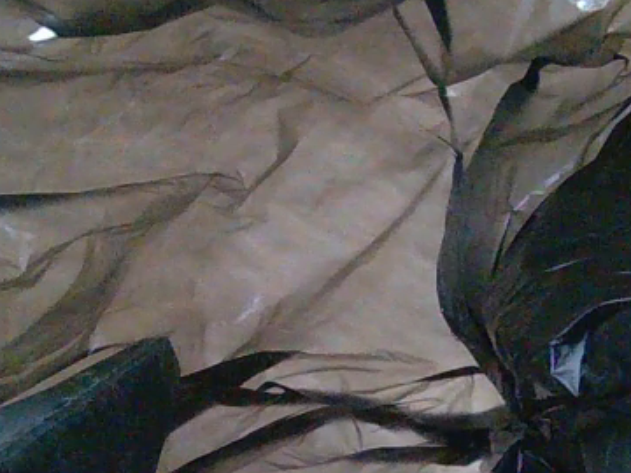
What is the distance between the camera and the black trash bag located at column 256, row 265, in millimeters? 187
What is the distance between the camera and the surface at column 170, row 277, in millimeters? 176
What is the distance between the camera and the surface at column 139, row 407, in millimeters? 130
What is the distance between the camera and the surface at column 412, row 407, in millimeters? 200
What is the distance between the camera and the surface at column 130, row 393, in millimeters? 126
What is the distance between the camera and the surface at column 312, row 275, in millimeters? 190
